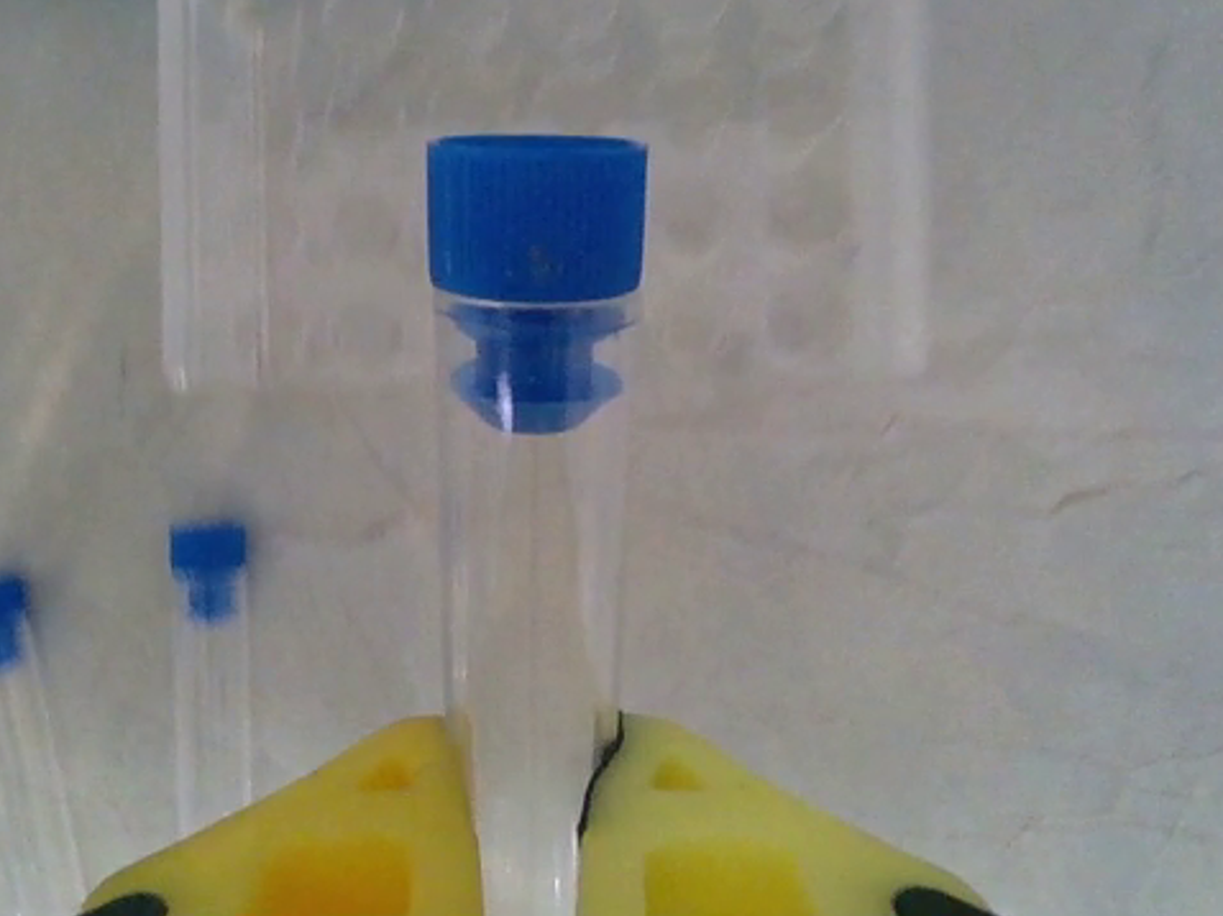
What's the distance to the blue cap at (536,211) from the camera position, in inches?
2.7 in
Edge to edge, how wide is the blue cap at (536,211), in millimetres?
15 mm
